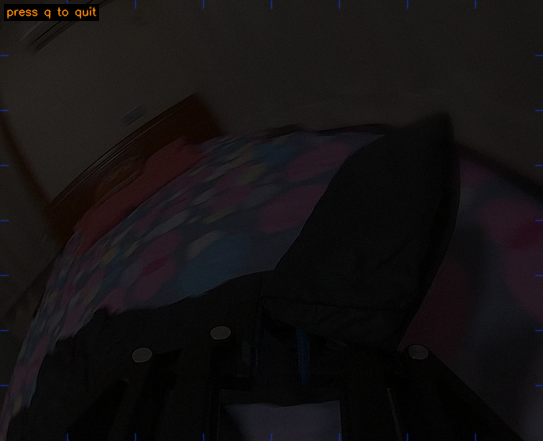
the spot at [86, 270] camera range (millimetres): 840
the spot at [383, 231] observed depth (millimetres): 74
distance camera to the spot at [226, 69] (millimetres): 784
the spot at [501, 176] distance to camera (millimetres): 233
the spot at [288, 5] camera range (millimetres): 395
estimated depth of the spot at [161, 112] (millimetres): 1610
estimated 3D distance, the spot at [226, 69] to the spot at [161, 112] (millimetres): 1062
